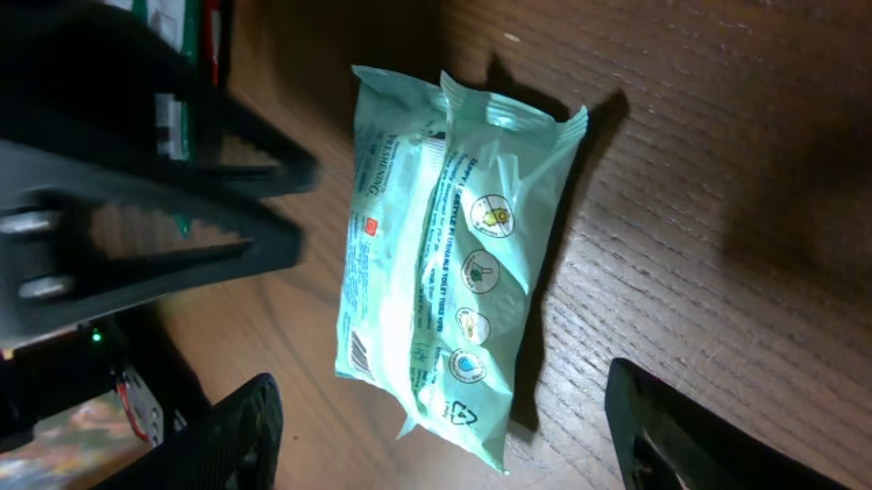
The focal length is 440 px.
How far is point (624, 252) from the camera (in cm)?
12.5
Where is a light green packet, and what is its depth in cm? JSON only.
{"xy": [446, 266], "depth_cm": 12.7}
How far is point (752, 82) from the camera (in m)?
0.099
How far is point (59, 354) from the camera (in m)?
0.373
